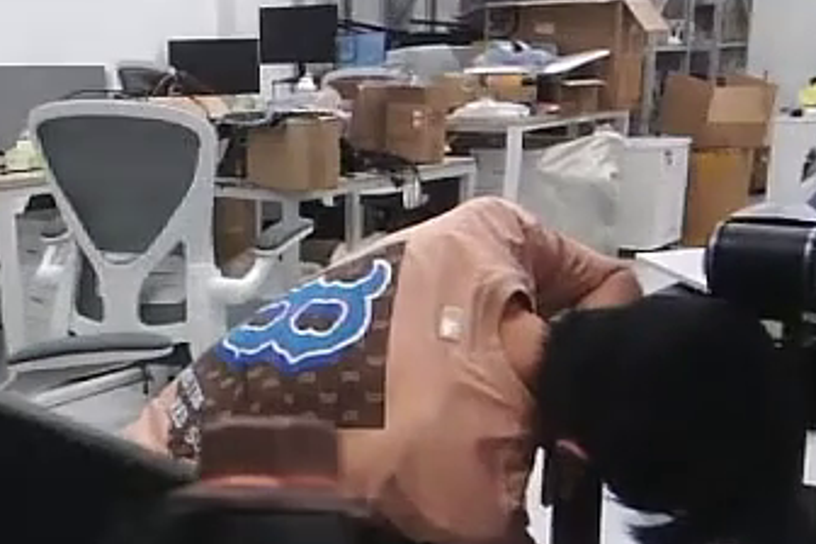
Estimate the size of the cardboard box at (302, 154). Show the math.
Physical size ≈ 26.9 cm
Opposite edges: (248, 154), (338, 154)
Apparent size = 338 - 248 = 90 px
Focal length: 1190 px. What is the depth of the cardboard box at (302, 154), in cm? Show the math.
Distance = focal length · physical size / apparent size = 1190 · 26.9 / 90 = 355.7 cm
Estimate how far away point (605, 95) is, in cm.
577.1
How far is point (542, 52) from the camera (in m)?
5.660
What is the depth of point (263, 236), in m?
3.391
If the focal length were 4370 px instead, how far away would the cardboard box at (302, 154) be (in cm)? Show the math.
Distance = focal length · physical size / apparent size = 4370 · 26.9 / 90 = 1306.1 cm
